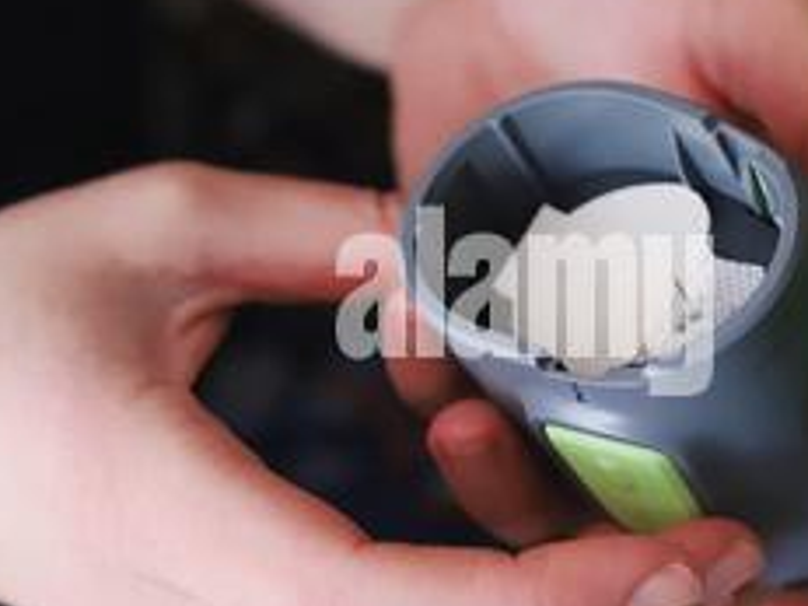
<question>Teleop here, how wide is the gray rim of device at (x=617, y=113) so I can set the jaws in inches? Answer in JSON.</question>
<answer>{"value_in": 2.3}</answer>
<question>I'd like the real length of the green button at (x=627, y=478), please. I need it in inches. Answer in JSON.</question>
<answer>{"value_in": 1.0}</answer>
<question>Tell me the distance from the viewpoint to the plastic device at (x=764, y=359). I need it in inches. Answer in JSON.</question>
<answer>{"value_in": 16.7}</answer>
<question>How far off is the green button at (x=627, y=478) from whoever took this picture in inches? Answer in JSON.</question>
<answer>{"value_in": 17.3}</answer>
